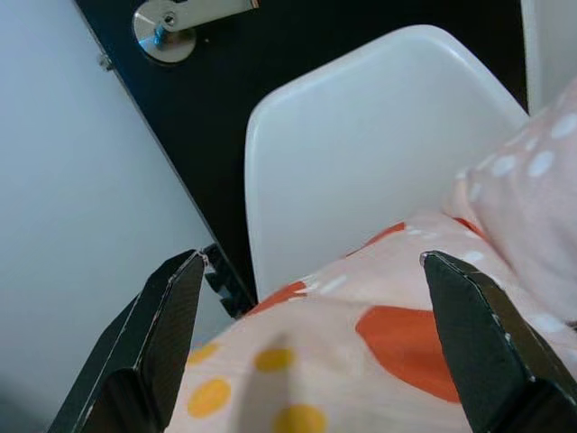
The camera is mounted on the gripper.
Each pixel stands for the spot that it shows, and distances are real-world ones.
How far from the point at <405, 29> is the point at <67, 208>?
I'd say 51.8 cm.
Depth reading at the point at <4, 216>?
That's 50.5 cm.
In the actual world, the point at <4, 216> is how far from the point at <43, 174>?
They're about 7.7 cm apart.
